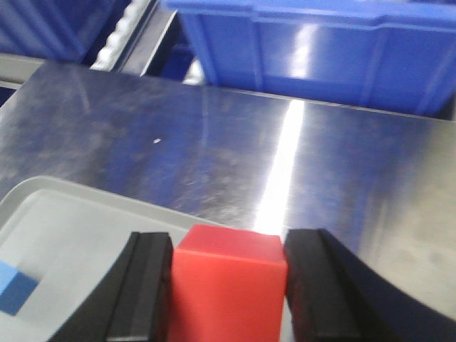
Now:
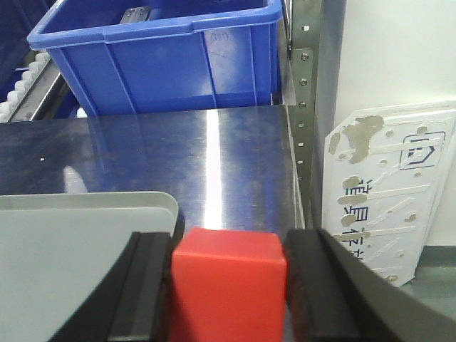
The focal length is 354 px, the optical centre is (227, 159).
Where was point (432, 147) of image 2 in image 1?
out of view
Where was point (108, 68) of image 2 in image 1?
[246, 45]
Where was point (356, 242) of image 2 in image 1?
out of view
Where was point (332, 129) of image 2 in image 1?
out of view
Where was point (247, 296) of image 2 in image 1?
moved
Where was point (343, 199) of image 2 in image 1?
out of view
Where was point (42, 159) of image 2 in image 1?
[158, 139]
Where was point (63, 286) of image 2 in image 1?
out of view
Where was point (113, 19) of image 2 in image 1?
out of view
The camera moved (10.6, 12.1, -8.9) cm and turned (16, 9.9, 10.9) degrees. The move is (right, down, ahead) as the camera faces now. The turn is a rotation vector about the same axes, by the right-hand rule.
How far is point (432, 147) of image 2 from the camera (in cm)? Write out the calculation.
Match in image 1: out of view, so can't triangulate
Depth by eye ≈ 83.4 cm
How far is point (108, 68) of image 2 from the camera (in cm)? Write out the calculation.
Match in image 1: (246, 45)
Lens distortion: small
With the camera's turn undone = (246, 45) rotated by (-16, -9.9, -10.9) degrees = (173, 151)
Disparity in y = 151 − 68 = 83 px
Pixels from centre = 151 − 159 = -8 px
Depth = (focal length × move down − pixels from centre × move ahead) ÷ disparity = (354 × 12.1 − (-8) × (-8.9)) ÷ 83 = (4283.4 − 71.2) ÷ 83 = 4212.2 ÷ 83 = 50.7 cm
